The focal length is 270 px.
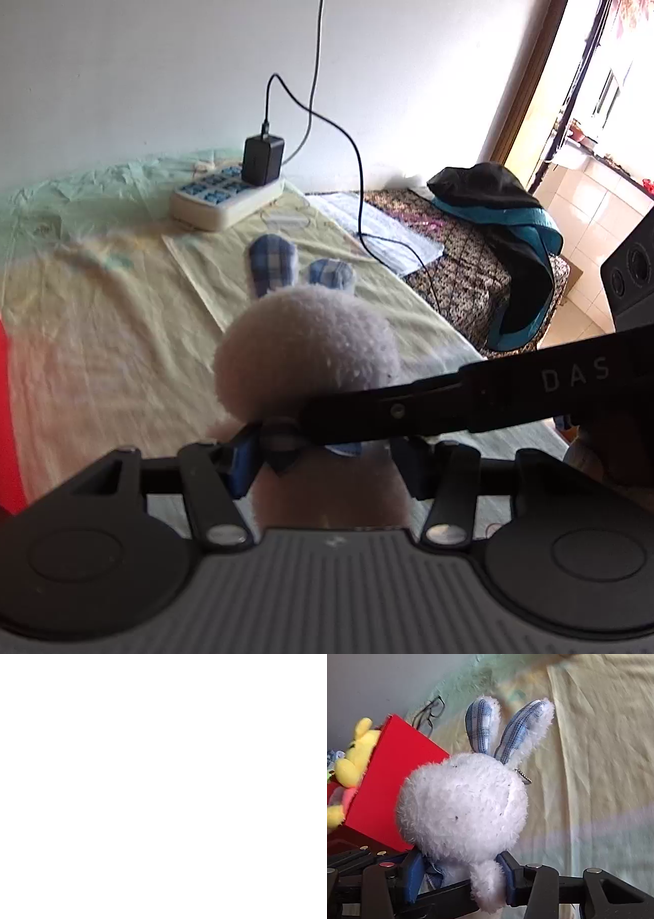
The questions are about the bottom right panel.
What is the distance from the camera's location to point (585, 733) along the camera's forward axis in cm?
28.0

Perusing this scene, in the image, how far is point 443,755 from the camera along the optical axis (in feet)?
1.45

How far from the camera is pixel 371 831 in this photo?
30.3cm

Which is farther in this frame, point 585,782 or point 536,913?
point 585,782

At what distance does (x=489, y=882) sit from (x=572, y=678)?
317 millimetres

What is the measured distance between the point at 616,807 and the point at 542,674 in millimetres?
269

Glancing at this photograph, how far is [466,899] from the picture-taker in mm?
112

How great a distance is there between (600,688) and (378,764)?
29.6 cm

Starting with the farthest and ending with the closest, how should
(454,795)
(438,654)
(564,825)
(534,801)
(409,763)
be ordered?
(438,654)
(409,763)
(534,801)
(564,825)
(454,795)

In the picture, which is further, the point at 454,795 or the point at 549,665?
the point at 549,665

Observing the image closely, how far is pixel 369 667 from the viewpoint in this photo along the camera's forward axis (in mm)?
731

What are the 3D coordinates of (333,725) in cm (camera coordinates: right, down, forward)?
(-62.3, -24.9, 95.6)

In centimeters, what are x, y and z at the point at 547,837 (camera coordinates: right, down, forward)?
(5.3, 4.7, 24.9)

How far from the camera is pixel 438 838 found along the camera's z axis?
0.11m

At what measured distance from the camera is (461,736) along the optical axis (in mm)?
477

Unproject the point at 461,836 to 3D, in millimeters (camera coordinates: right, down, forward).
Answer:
(-12, 21, 113)

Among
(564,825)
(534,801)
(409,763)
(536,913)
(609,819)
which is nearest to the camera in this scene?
(536,913)

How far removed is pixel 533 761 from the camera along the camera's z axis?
1.034 ft

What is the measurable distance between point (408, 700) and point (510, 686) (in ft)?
1.66

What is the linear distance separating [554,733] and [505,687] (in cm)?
18.9

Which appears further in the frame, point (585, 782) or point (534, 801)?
point (534, 801)

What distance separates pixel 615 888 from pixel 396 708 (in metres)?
0.92

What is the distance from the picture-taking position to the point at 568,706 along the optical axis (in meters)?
0.32
